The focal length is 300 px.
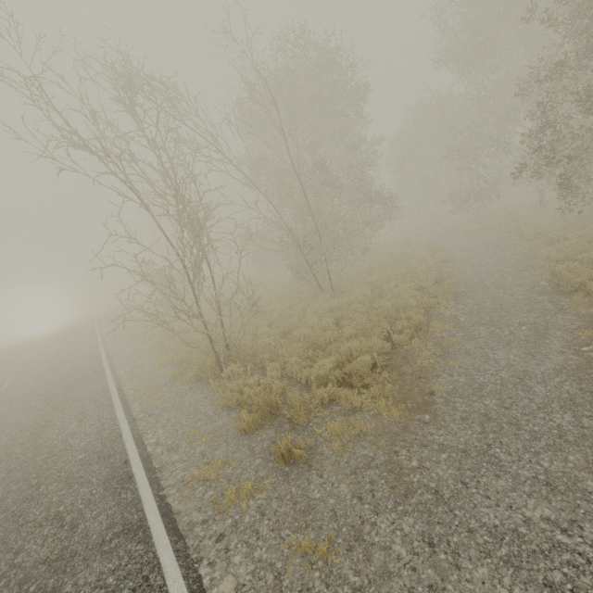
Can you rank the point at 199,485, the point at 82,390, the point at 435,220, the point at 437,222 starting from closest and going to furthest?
1. the point at 199,485
2. the point at 82,390
3. the point at 437,222
4. the point at 435,220

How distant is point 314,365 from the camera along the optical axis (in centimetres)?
759

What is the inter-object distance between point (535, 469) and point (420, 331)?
497 centimetres

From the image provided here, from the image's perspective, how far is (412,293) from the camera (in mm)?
11219

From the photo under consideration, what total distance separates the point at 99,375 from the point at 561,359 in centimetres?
1398

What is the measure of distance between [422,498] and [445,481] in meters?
0.42

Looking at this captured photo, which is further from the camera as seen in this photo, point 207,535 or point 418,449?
point 418,449

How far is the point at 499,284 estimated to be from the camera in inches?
422

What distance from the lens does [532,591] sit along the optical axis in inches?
111

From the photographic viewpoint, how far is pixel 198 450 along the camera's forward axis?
5961 mm

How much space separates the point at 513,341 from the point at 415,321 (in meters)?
2.54

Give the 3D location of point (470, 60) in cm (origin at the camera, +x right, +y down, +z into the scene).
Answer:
(1179, -1601, 2012)

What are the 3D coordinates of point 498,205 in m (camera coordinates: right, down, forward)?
(19.04, -8.59, 27.89)

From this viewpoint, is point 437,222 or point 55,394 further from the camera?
point 437,222

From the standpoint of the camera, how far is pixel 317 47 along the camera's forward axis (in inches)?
641

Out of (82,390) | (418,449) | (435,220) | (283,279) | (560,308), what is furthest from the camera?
(435,220)

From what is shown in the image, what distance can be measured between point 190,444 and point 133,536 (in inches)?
78.6

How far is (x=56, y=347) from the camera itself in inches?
688

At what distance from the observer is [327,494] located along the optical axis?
433 centimetres

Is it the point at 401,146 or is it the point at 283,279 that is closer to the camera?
the point at 283,279

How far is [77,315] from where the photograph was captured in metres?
29.8
